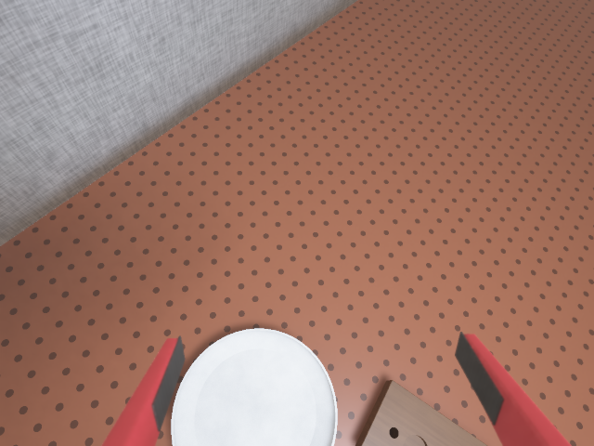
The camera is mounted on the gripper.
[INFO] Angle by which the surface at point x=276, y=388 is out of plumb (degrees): 90°
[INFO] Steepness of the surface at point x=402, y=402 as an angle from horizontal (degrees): 0°
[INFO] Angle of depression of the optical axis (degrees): 63°
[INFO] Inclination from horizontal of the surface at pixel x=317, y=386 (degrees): 21°
